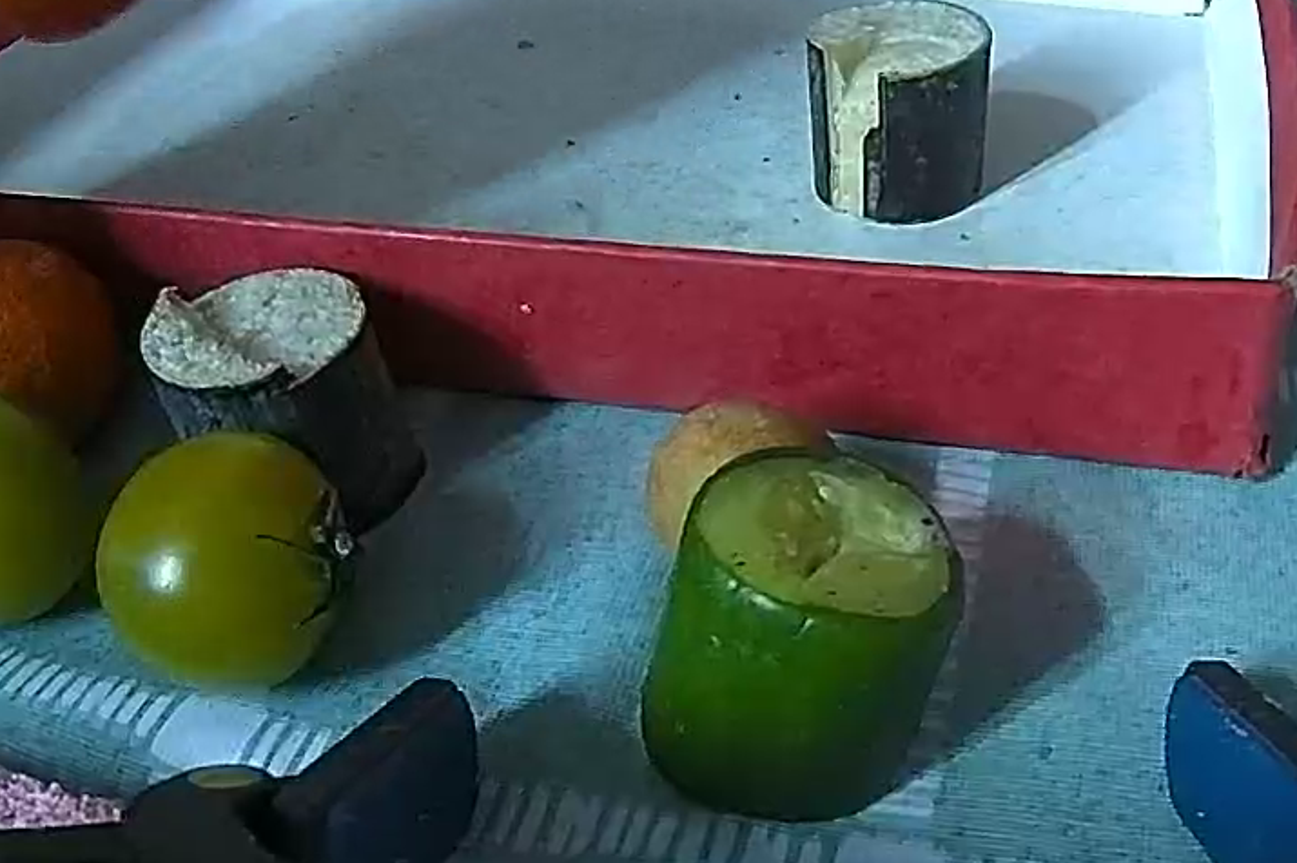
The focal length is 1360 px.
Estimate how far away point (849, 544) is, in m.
0.15
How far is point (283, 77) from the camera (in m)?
0.33
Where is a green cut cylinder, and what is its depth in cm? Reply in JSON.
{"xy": [811, 599], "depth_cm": 14.4}
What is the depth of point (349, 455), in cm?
18.9
